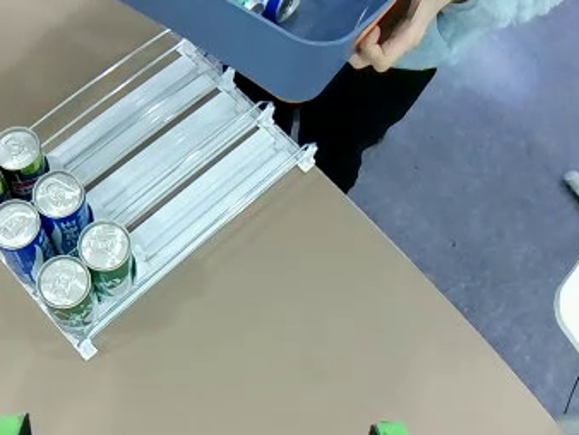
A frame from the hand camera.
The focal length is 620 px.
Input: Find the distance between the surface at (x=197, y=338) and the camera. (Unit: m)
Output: 0.691 meters
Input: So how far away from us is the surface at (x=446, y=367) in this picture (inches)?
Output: 29.3 inches
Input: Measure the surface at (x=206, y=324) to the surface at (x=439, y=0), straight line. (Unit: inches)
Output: 17.0 inches
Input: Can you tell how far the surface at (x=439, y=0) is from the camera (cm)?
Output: 56.1 centimeters
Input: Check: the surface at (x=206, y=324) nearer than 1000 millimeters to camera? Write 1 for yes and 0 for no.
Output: 1
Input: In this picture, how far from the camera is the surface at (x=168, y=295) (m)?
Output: 0.701 meters
